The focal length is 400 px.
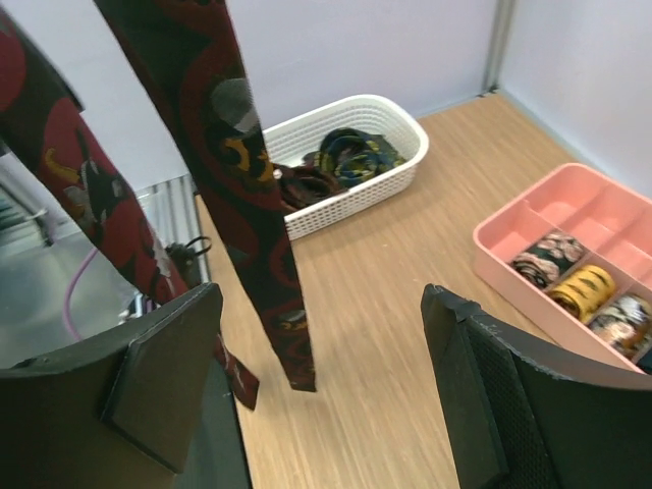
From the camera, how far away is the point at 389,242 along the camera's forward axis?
0.678m

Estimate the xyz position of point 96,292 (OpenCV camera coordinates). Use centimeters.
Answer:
(-41.4, 8.7, 70.9)

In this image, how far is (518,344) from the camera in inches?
3.51

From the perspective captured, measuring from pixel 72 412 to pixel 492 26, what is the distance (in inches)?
38.83

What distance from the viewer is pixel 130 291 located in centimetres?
69.9

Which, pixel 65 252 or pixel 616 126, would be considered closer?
pixel 616 126

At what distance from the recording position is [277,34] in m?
0.702

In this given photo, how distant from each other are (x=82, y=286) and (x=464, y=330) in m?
0.783

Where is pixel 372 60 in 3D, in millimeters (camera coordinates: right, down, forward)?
(90, -369, 800)

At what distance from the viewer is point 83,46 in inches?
24.32

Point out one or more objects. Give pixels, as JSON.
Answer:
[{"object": "white mesh basket", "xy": [377, 168]}]

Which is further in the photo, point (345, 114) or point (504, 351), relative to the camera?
point (345, 114)

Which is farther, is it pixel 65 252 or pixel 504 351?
pixel 65 252

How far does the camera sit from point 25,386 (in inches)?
2.06

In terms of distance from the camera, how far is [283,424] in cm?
52.7

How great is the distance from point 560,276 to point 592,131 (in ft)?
1.167

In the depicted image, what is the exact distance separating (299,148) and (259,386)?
0.477 metres

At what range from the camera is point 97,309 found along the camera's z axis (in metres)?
0.687
